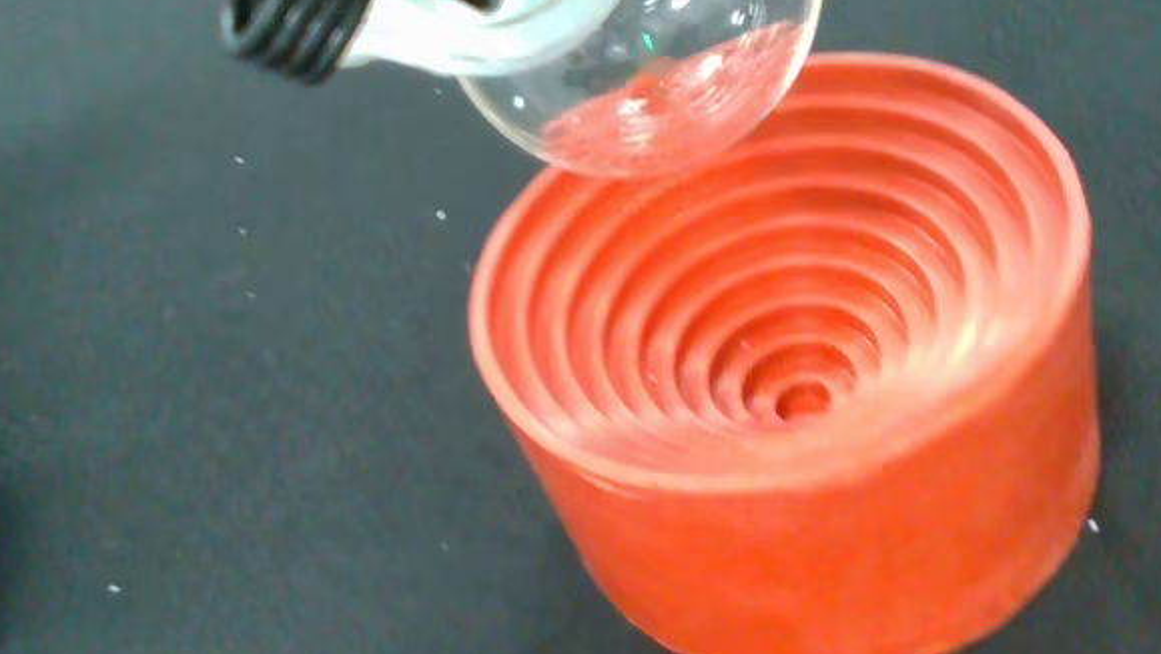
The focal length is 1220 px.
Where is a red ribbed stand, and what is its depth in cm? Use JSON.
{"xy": [791, 372], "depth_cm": 21.9}
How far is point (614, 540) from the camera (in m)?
0.18
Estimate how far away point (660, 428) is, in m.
0.19
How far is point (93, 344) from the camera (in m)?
0.31
